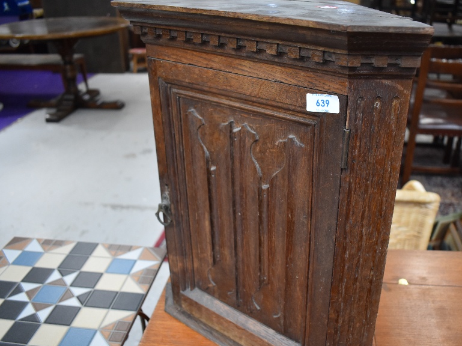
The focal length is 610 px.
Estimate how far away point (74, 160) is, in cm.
426.1
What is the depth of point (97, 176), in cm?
404.6
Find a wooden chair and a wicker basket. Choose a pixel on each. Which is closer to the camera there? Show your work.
Wooden chair: at (452, 107), depth ~ 397.9 cm
Wicker basket: at (413, 217), depth ~ 277.3 cm
Comparison: 277.3 < 397.9
Closer: wicker basket
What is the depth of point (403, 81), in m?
1.451
